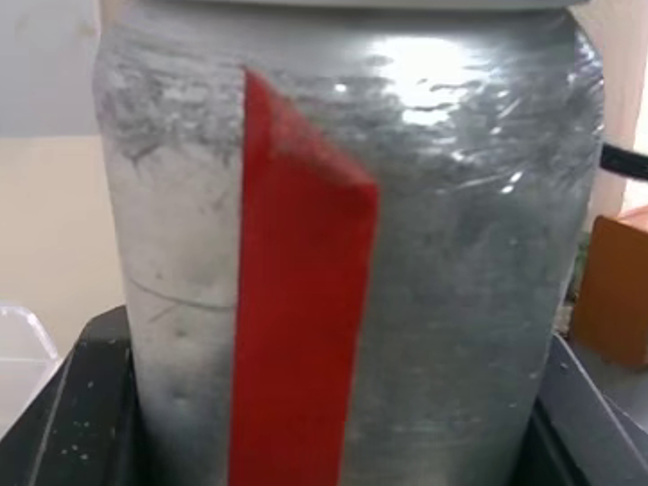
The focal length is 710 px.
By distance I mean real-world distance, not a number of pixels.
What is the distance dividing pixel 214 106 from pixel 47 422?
1.32 inches

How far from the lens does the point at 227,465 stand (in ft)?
0.21

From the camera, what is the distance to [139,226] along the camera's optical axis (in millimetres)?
59

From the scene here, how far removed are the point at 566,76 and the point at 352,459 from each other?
0.04 meters

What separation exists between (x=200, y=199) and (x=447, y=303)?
21 millimetres

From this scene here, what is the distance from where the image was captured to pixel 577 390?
0.07 m

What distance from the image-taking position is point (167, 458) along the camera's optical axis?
66mm

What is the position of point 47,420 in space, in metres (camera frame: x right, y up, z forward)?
(-0.026, -0.017, 0.063)

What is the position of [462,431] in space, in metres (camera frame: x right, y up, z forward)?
(0.012, -0.016, 0.062)

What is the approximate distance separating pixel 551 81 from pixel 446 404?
2.8cm

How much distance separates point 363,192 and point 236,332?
0.049 feet

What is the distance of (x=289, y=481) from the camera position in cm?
6.0

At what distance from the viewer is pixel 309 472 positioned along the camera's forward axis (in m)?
0.06

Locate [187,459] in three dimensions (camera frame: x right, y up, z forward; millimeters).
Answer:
(-13, -20, 64)

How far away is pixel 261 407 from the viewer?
0.189 feet

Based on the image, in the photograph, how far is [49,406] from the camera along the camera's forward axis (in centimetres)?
6.5

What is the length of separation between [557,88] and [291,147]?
2.2cm

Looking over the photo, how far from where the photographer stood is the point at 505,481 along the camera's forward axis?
69mm
